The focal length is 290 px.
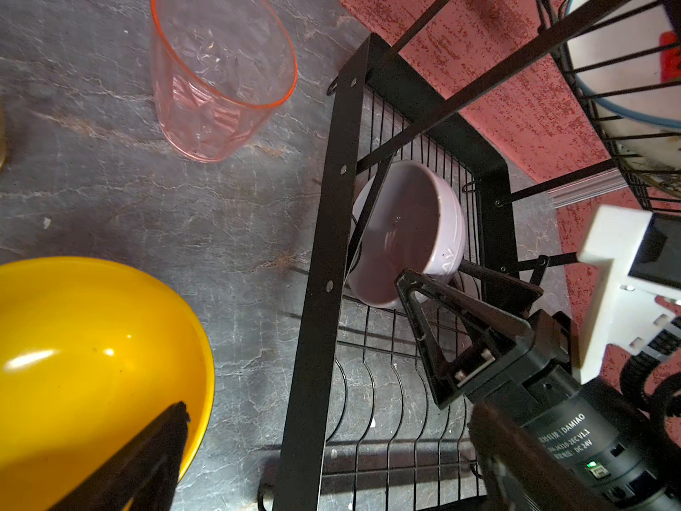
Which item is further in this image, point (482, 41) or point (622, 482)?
point (482, 41)

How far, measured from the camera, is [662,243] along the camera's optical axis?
0.473 ft

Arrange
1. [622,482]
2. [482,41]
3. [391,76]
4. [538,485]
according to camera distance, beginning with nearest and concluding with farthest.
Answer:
[538,485], [622,482], [391,76], [482,41]

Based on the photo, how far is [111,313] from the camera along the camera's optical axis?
0.143 meters

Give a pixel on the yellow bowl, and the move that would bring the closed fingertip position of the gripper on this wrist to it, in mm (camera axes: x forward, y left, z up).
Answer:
(55, 376), offset (50, 145, -9)

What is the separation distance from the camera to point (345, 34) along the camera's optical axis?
0.376 m

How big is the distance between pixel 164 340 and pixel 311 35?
0.347 meters

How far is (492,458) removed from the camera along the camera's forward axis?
8.5 cm

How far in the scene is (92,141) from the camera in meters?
0.185

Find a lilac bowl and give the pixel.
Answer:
(410, 230)

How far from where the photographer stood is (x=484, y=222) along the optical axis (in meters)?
0.441

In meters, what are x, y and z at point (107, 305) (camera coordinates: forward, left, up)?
(0.139, 0.117, -0.023)

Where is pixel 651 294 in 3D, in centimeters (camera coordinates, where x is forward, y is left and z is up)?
(15.0, -15.5, -1.8)

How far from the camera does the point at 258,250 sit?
24.2cm

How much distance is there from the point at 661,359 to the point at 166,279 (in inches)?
11.54

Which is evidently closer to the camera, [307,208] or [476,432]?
[476,432]

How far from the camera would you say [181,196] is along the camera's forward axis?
0.213m

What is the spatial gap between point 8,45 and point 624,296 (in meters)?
0.380

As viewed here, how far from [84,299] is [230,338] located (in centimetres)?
9.9
